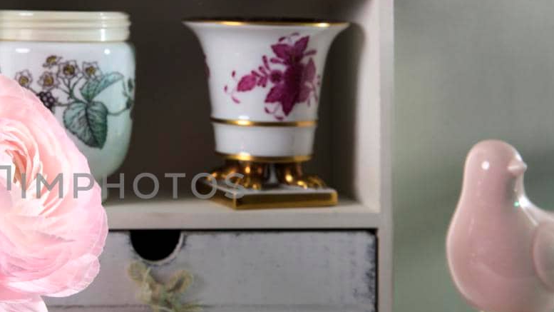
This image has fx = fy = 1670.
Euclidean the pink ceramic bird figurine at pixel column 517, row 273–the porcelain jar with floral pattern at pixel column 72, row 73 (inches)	8.1
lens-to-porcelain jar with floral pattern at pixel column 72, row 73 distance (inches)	27.7
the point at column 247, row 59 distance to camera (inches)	28.1
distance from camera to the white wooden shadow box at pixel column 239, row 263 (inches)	28.0
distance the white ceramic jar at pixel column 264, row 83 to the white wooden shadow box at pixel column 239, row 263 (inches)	3.1
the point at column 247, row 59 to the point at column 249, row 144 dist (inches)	1.5
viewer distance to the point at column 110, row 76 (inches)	27.9
